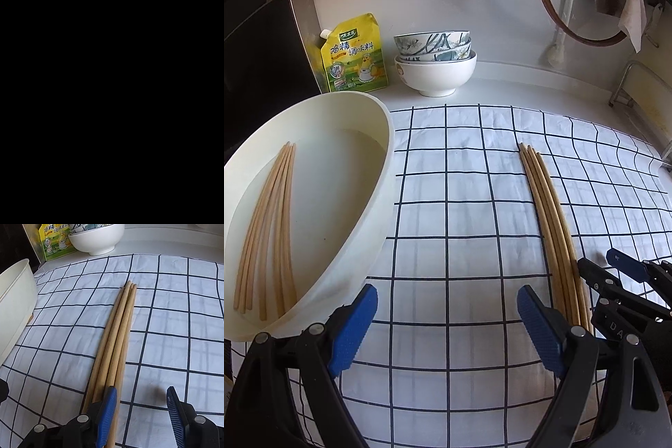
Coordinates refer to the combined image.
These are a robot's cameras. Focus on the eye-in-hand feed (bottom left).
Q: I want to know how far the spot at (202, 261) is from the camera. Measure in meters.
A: I'd say 0.180 meters.
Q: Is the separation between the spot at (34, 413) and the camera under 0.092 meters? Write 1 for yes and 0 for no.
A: 0
